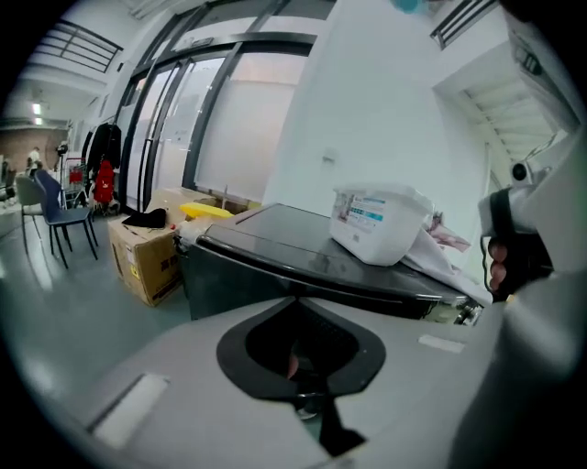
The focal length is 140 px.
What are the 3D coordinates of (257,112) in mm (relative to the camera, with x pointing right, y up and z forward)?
(-372, 1147, 1055)

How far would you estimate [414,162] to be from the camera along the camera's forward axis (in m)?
0.83

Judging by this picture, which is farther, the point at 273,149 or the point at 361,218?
the point at 273,149

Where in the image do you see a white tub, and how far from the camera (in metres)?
[380,225], 0.134 metres

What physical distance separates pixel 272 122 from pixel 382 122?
36.66 inches

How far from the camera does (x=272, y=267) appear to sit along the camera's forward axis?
115 mm

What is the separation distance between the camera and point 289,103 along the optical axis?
1019 mm

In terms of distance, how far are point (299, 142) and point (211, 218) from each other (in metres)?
0.75

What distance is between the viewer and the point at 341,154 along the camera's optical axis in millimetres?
867

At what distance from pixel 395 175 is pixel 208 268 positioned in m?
1.22

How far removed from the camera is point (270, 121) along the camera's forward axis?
107.8cm

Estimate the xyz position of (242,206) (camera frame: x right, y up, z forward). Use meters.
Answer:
(-0.552, 0.261, 1.363)

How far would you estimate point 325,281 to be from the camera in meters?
0.11

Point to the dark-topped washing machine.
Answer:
[274, 267]

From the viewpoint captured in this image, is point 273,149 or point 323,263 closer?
point 323,263

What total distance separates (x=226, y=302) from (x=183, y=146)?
5.999 feet

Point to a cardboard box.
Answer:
(141, 258)

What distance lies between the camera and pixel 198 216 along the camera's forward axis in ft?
2.30

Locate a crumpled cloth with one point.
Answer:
[435,257]

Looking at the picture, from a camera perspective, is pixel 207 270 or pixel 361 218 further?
pixel 361 218

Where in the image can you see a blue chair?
(60, 212)

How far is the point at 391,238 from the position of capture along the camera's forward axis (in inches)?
5.27
